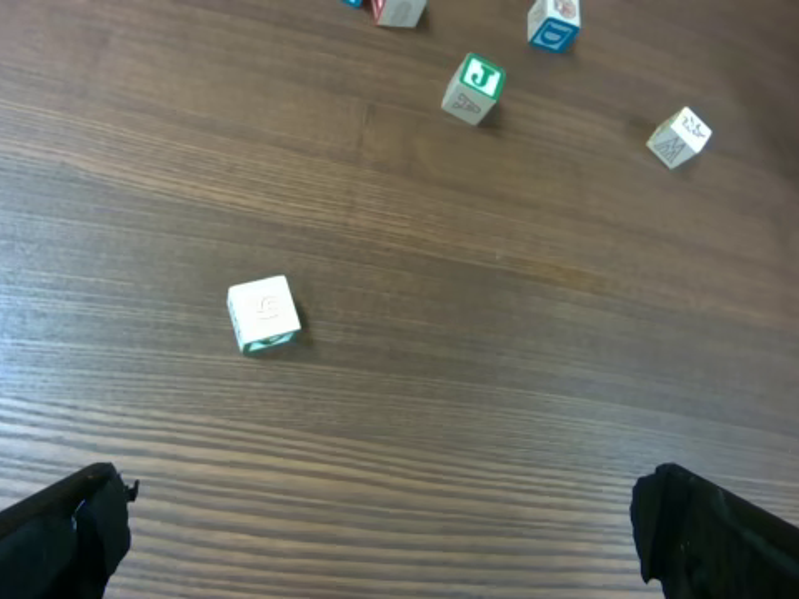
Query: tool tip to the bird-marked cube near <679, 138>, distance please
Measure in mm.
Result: 424 millimeters.
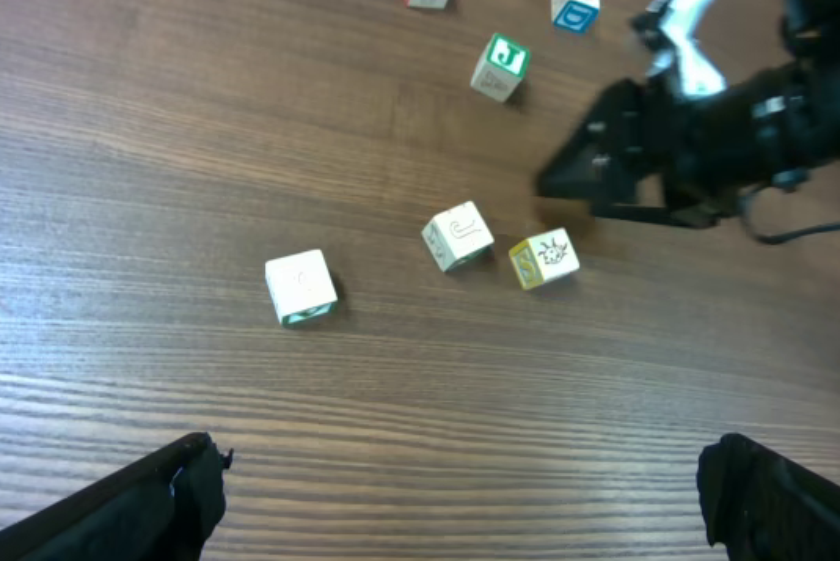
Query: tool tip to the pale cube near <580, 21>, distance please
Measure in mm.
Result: 427 millimeters.
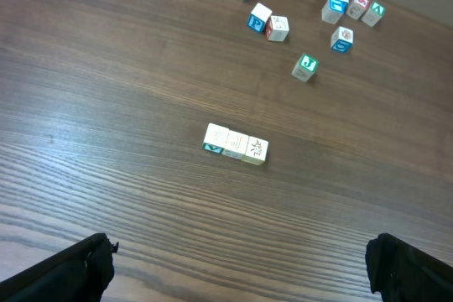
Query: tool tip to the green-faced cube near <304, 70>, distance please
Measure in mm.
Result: 414 millimeters.
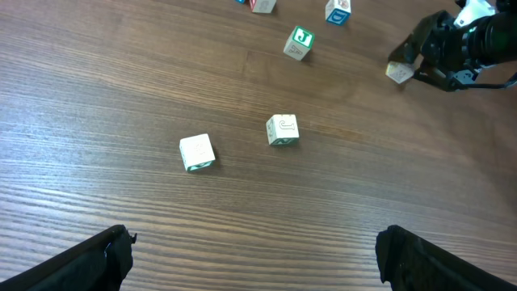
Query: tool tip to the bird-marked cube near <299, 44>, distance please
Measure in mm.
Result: 326 millimeters.
